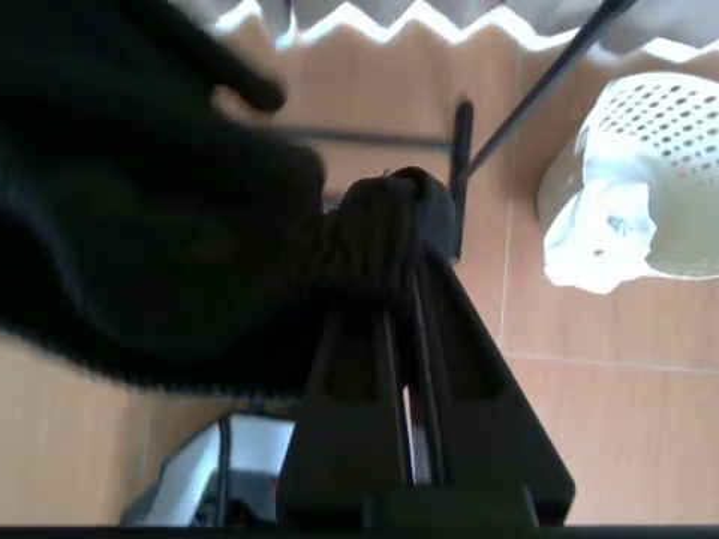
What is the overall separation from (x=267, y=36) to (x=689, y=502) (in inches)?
61.30

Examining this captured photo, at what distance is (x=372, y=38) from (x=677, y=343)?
108.0 cm

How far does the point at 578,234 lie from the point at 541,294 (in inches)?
13.99

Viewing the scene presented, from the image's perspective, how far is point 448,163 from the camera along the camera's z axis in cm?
121.8

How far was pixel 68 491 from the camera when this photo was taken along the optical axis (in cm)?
114.2

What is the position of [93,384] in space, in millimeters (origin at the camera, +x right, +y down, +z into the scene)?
(-645, 278, 1170)

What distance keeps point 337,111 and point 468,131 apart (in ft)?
1.075

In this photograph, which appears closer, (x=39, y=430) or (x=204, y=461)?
(x=204, y=461)

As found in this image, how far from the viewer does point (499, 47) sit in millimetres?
1242

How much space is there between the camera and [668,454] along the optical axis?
118.3 centimetres

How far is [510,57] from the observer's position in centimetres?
124.1

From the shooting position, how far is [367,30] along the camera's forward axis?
1.237 meters

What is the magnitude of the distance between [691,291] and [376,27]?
1.022 meters

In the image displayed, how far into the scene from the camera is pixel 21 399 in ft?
3.798

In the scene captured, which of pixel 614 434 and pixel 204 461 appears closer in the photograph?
pixel 204 461

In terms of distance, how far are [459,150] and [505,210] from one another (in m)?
0.189

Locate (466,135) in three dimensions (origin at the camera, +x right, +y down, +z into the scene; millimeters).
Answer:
(261, -327, 1193)

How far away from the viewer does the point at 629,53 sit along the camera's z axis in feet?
4.063

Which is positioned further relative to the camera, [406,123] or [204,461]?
[406,123]

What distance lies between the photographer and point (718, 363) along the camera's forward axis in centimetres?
119.7

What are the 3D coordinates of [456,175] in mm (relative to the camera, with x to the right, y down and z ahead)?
(237, -229, 1201)
